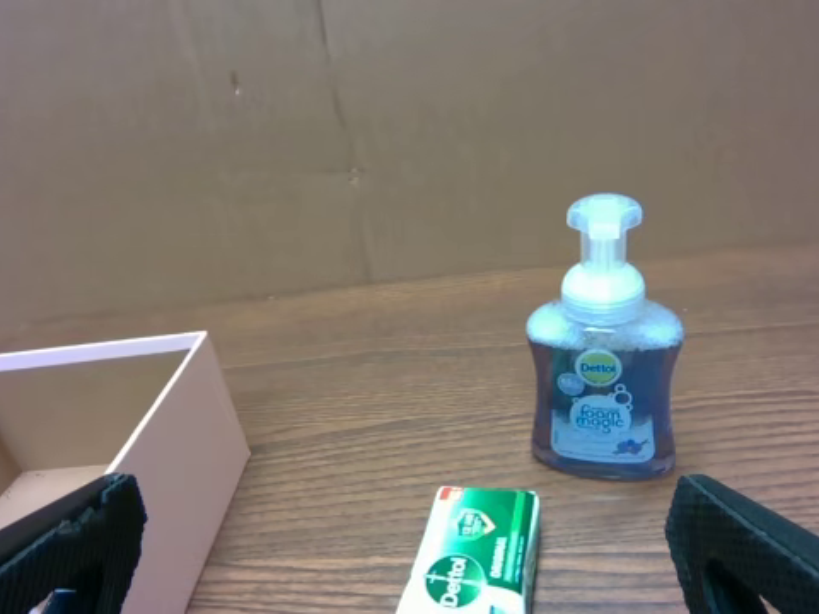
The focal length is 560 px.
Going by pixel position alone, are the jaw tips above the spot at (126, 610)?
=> Yes.
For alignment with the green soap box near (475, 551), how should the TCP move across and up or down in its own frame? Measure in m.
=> Aligning the claw with the green soap box near (475, 551) in the gripper's own frame takes 0.04 metres right and 0.14 metres down.
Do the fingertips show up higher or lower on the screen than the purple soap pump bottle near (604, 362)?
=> The fingertips are lower in the photo.
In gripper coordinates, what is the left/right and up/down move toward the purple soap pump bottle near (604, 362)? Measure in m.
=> It's 0.10 metres right and 0.07 metres down in the gripper's frame.
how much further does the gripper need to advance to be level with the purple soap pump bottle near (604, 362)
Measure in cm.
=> Roughly 17 centimetres.
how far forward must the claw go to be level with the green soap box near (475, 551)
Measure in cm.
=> 12 centimetres.
